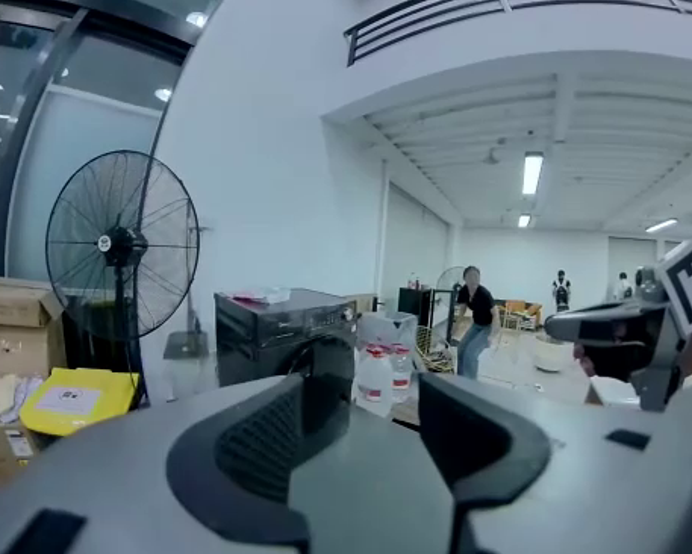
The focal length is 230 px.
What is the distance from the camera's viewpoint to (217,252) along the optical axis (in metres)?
1.39

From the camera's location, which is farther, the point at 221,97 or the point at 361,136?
the point at 361,136

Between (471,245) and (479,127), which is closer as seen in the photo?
(479,127)

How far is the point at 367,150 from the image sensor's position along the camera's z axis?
2481 mm

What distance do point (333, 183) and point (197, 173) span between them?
1252 millimetres

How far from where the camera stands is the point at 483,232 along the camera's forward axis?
575.3 cm

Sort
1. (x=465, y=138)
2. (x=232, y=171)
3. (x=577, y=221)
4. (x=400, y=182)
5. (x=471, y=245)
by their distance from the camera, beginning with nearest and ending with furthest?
(x=232, y=171) < (x=465, y=138) < (x=400, y=182) < (x=577, y=221) < (x=471, y=245)

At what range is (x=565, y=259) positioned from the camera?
14.076 ft

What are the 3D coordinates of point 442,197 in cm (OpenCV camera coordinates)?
(206.9, -170.6, 444.9)

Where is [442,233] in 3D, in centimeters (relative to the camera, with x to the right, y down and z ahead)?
(248.3, -110.2, 546.5)

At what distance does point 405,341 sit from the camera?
2.35 metres

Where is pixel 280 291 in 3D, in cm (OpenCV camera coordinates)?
(-31.7, 7.1, 110.0)

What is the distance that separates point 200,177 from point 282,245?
76.9 centimetres

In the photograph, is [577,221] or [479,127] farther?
[577,221]

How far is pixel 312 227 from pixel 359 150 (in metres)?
1.15

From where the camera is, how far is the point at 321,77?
5.808 ft

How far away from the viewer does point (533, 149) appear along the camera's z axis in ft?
6.62

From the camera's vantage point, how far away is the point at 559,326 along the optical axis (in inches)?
7.24

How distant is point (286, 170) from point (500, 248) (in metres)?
6.04

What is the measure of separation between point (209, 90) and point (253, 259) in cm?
121.0

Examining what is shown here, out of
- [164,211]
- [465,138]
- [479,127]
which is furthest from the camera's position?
[465,138]

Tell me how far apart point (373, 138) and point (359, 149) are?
223 millimetres

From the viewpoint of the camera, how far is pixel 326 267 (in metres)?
2.18
